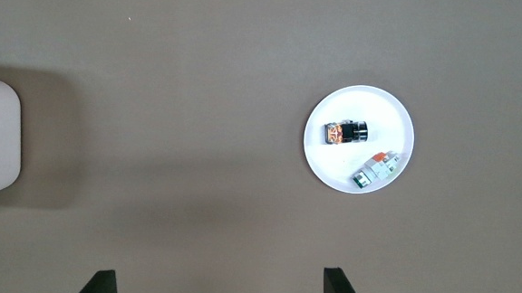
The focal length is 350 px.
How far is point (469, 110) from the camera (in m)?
0.593
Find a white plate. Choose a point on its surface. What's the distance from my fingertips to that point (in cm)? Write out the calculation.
Where the fingertips would meet: pixel (220, 275), depth ≈ 16.4 cm
White plate: pixel (334, 164), depth ≈ 61.4 cm
Forward = object depth - fingertip depth = 61.4 - 16.4 = 45.0 cm
Right of the fingertips ≈ 17.1 cm
Down from the fingertips ≈ -3.1 cm
Straight-line distance = √(forward² + right² + down²) = √(45.0² + 17.1² + (-3.1)²) = 48.2 cm
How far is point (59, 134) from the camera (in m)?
0.636
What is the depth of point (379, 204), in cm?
62.3
